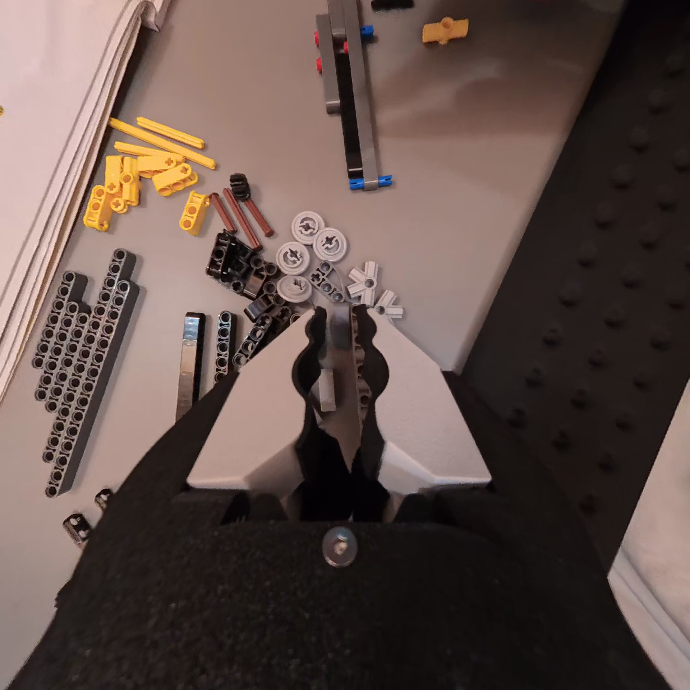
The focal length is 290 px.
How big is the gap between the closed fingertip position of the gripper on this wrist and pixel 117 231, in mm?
140

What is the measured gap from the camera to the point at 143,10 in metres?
0.164

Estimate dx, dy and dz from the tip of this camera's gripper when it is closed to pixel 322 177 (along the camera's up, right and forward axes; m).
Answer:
(0.082, -0.013, 0.013)

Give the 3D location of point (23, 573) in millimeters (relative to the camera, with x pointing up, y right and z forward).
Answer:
(-123, -173, 156)

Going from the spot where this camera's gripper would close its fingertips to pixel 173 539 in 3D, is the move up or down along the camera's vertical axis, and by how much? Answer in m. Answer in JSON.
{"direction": "down", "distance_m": 0.051}

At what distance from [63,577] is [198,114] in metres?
0.268

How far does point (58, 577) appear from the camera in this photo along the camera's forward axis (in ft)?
0.511

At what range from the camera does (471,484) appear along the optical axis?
64 millimetres

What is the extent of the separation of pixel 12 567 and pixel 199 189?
230 mm

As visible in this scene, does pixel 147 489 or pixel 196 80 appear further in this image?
pixel 196 80

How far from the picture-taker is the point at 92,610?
45 millimetres

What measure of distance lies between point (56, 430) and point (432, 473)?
193mm

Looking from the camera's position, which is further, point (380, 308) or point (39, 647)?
point (380, 308)

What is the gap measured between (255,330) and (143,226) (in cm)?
9.4

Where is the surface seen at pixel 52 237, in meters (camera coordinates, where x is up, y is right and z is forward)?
(0.059, -0.160, 0.158)

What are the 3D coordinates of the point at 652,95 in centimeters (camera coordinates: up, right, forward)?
(12.6, 15.5, 14.6)

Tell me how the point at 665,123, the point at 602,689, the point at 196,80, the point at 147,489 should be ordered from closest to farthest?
the point at 602,689 → the point at 147,489 → the point at 665,123 → the point at 196,80

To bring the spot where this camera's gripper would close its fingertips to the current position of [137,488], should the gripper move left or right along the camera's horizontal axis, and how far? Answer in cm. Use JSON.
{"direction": "left", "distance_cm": 4.4}

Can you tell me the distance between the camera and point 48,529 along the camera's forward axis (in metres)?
0.157

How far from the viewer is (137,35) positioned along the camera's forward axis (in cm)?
17.0

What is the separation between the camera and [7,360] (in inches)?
6.26

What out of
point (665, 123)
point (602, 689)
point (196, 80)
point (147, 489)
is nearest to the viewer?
point (602, 689)

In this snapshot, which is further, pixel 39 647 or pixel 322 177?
pixel 322 177

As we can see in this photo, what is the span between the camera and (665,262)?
141 mm

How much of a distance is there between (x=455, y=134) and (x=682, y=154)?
0.110m

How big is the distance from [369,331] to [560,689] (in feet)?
0.324

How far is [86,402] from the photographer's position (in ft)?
0.517
